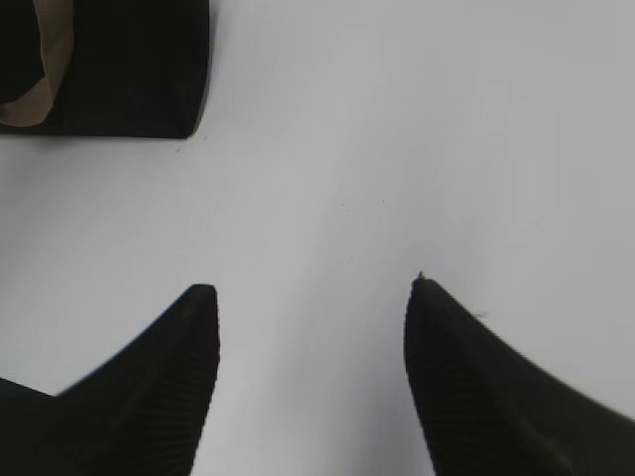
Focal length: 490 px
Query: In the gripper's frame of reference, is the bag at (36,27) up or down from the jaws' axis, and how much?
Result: up by 0.054 m
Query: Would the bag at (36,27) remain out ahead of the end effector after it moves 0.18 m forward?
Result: yes
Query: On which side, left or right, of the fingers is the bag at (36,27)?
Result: left
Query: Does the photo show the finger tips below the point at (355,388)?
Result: no
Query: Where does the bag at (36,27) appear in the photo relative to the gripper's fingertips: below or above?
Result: above
